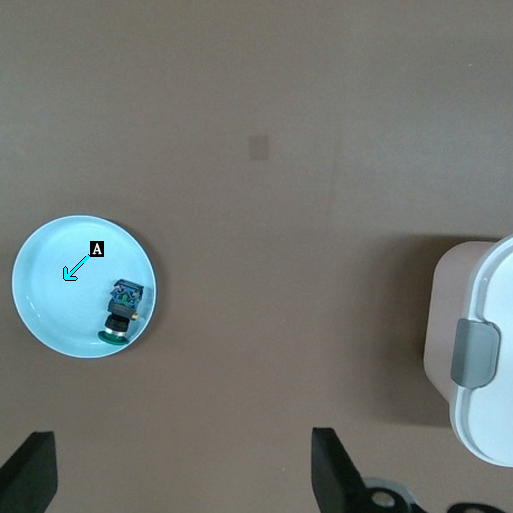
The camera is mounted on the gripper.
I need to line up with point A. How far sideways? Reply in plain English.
Looks like 18.2 cm left.
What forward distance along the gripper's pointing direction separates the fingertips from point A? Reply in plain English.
39.7 cm more.
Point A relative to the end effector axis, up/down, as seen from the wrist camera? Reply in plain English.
You need 2.0 cm up.
